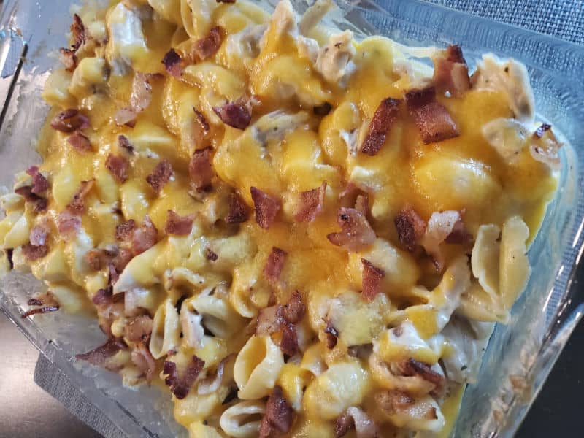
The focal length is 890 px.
How far do you reckon the bacon bit at pixel [380, 125] is from the surface at [230, 336]?
a) 192 mm b) 87 mm c) 129 mm
c
So how far is the surface at [152, 280] from the surface at [510, 274]?
a) 276 mm b) 173 mm
b
Which is at less depth: the surface at [230, 336] or the surface at [510, 274]?
a) the surface at [510, 274] b) the surface at [230, 336]
a
Depth estimate for the surface at [152, 280], please.
a) 238 mm b) 430 mm
b
The bacon bit at pixel [380, 125] — depth?
a) 362 mm b) 715 mm
a
What's the distance from my viewpoint to the surface at [101, 177]?
a) 445 mm b) 737 mm
a
